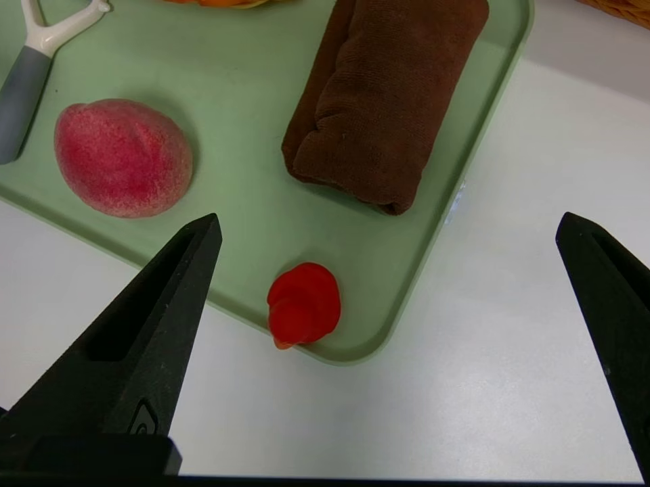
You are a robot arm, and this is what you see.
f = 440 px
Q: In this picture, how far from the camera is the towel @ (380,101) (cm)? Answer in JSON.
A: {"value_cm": 22.4}
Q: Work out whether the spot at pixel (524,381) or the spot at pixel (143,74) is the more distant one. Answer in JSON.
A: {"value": "spot at pixel (143,74)"}
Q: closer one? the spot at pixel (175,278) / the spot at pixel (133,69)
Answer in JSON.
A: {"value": "spot at pixel (175,278)"}
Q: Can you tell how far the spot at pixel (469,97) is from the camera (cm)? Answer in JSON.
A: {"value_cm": 27.5}
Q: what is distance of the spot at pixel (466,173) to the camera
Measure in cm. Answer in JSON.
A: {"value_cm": 27.5}
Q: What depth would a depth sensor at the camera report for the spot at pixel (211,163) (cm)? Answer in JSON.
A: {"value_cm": 30.5}
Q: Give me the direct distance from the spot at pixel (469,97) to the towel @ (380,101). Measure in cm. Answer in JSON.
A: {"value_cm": 8.4}
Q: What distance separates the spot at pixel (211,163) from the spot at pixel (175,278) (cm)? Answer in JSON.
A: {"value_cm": 22.6}
